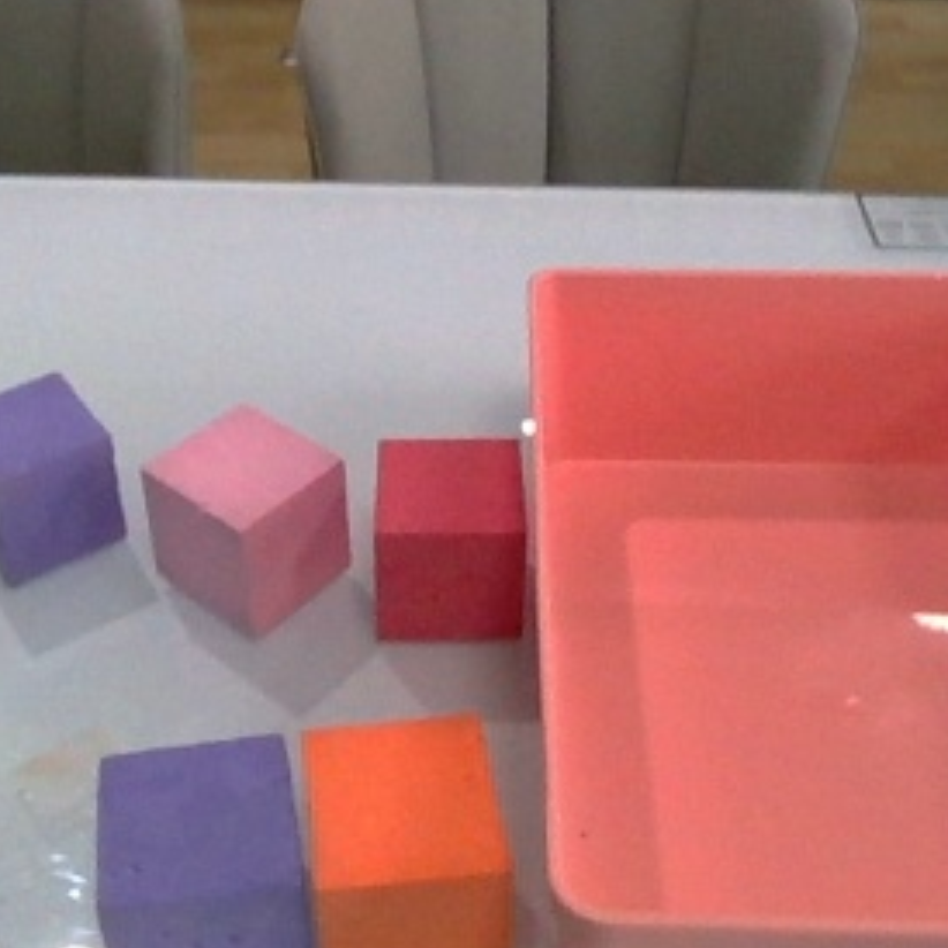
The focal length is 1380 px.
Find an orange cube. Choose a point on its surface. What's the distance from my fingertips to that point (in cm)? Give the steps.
Where the fingertips would meet: at (514, 664), depth: about 10.0 cm
Orange cube: at (399, 790), depth: about 42.8 cm
Forward = object depth - fingertip depth = 42.8 - 10.0 = 32.8 cm
Right of the fingertips: about -1.0 cm
Down from the fingertips: about 11.3 cm
Total distance = sqrt(forward^2 + right^2 + down^2) = sqrt(32.8^2 + (-1.0)^2 + 11.3^2) = 34.7 cm
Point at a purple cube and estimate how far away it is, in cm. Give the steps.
Position in the image: (202, 849)
Opposite edges: (98, 892), (304, 864)
Span in pixels = sqrt((304 - 98)^2 + (892 - 864)^2) = 208 px
Physical span: about 6.1 cm
Depth = focal length * physical span / span in pixels = 1380 * 6.1 / 208 = 40.5 cm
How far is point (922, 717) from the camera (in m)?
0.528
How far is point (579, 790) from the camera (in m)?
0.501
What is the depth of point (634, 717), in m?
0.529
